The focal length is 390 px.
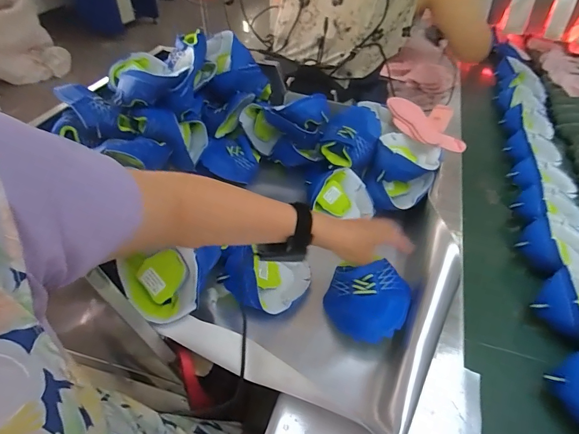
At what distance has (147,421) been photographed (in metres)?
0.52

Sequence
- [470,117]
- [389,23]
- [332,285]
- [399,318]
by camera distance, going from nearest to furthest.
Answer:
1. [399,318]
2. [332,285]
3. [389,23]
4. [470,117]

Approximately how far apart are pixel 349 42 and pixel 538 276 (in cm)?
66.4

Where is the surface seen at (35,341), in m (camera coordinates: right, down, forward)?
(-0.152, 0.075, 0.231)

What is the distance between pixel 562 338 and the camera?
24.00 inches

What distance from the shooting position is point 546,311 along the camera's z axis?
62.5 cm

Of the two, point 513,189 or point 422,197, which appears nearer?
point 422,197

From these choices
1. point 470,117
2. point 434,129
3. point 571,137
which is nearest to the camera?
point 434,129

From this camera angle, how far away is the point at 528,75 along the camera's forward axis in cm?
135.5

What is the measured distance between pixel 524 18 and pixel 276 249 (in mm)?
1851

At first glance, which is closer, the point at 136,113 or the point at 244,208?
the point at 244,208

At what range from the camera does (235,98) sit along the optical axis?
894 mm

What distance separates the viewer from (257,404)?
2.070 feet

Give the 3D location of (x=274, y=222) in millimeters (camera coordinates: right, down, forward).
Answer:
(-18, 7, 463)

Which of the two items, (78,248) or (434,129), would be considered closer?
(78,248)

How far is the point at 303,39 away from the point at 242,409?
34.36 inches

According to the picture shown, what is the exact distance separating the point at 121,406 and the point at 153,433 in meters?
0.06

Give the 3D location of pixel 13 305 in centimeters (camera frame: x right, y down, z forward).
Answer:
(-15.2, 4.8, 21.2)

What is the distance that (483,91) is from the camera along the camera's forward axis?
1437 millimetres

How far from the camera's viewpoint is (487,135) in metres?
1.23

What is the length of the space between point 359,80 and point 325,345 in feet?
2.33

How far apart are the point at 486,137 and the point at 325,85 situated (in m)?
0.58

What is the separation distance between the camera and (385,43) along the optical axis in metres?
0.97
